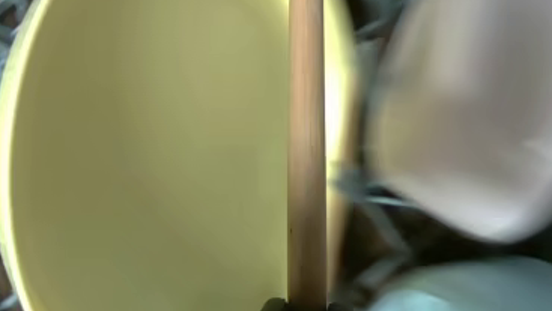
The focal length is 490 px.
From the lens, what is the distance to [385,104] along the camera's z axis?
201 mm

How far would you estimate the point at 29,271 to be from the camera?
0.113 m

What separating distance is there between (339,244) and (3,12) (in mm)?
287

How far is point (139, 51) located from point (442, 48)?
9.4 cm

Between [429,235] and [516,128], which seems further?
[429,235]

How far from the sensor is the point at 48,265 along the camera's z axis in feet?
0.389

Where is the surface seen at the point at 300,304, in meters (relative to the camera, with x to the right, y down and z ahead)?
(0.004, 0.027, 0.088)

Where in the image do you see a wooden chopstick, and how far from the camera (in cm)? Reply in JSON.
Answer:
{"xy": [306, 107], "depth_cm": 9.1}

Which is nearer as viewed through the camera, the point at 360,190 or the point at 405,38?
the point at 405,38

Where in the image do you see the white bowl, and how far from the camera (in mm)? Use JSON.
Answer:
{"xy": [501, 93], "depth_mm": 145}

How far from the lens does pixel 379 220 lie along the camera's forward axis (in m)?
0.258

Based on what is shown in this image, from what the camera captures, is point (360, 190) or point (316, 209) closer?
point (316, 209)

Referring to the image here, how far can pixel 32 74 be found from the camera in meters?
0.108

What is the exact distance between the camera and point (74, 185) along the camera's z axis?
0.125 meters

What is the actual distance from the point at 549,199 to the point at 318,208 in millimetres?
96

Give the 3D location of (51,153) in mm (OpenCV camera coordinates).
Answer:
(-52, 0, 117)

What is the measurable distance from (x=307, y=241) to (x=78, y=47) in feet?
0.243

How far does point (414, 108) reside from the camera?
16.8 cm

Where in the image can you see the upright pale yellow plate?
(157, 167)

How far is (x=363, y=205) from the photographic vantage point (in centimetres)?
26.1
